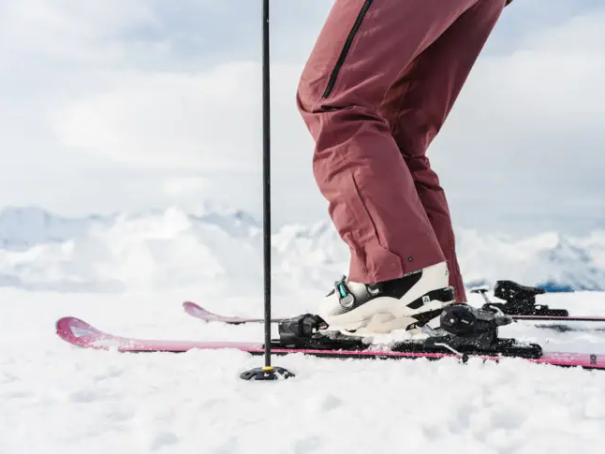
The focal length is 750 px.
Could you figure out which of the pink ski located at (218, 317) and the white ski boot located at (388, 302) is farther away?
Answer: Between the pink ski located at (218, 317) and the white ski boot located at (388, 302), the greater distance from the camera belongs to the pink ski.
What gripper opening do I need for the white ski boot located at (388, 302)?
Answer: The white ski boot located at (388, 302) has a width of 9cm.
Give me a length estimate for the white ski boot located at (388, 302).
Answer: End to end, the white ski boot located at (388, 302) spans about 26cm.
